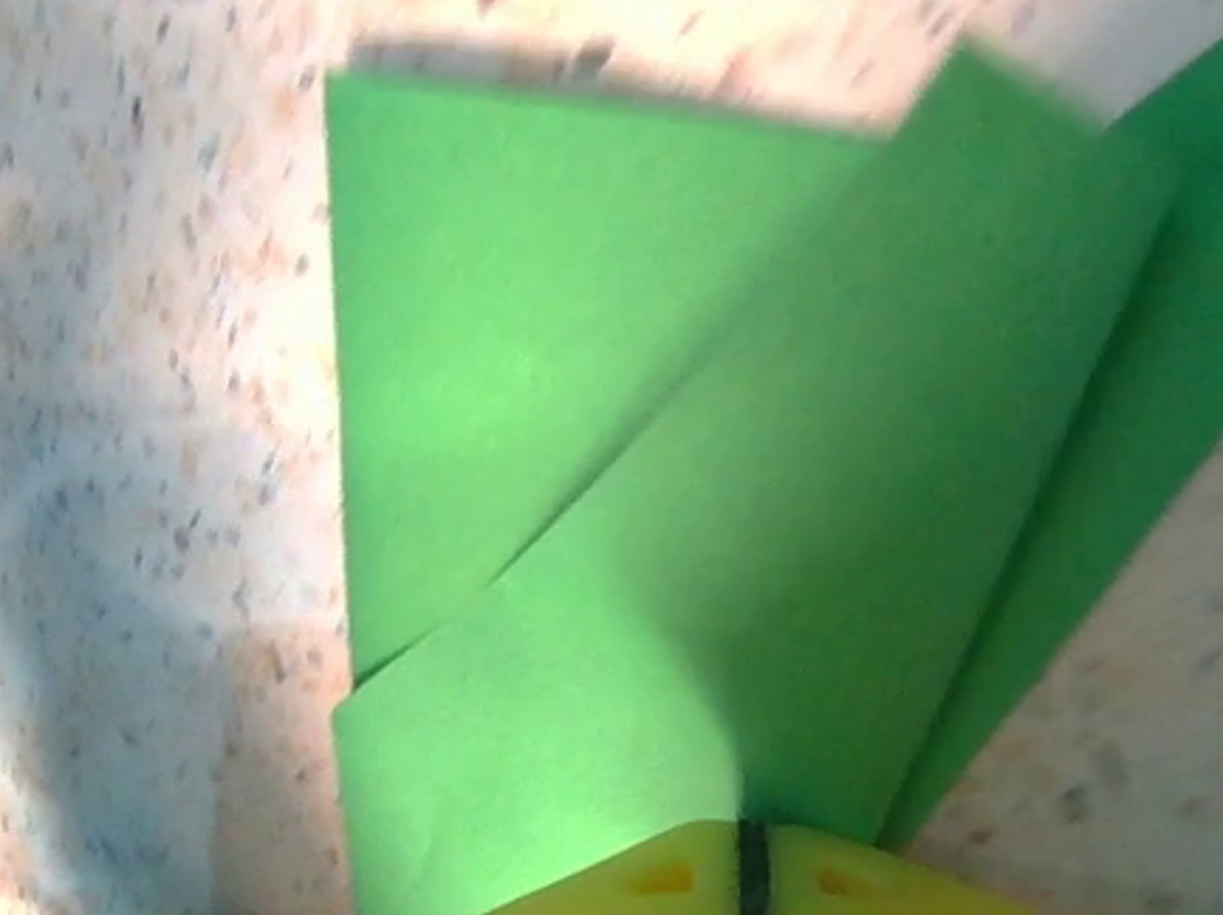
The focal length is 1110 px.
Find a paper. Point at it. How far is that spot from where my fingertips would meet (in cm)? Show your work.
Where the fingertips would meet: at (760, 879), depth ≈ 9.3 cm
Paper: at (761, 436), depth ≈ 8.1 cm
Forward = object depth − fingertip depth = 8.1 − 9.3 = -1.2 cm
Right of the fingertips ≈ 0.0 cm
Down from the fingertips ≈ -3.7 cm
Distance = √(forward² + right² + down²) = √((-1.2)² + 0.0² + (-3.7)²) = 3.9 cm
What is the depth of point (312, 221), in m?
0.11
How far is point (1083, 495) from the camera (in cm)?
7.1
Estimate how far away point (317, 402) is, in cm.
11.4
